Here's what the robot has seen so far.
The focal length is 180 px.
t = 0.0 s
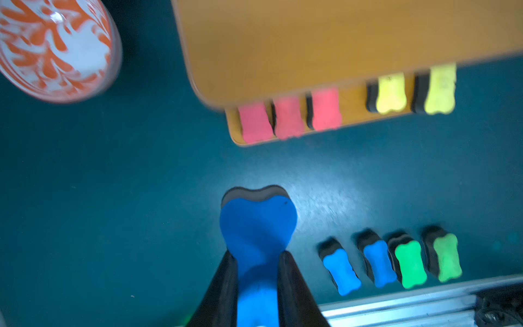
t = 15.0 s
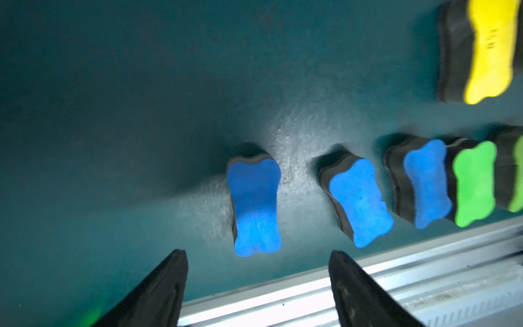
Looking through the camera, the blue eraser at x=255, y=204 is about 0.129 m away.
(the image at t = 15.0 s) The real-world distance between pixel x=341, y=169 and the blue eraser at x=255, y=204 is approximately 0.070 m.
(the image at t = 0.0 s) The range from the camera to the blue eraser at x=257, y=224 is 0.081 m.
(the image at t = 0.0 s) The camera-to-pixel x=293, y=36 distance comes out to 0.097 m.
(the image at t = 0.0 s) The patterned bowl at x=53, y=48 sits 0.198 m from the camera.
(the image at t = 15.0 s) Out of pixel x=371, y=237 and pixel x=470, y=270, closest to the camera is pixel x=371, y=237.
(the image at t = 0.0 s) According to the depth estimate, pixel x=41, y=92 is 0.178 m from the camera.
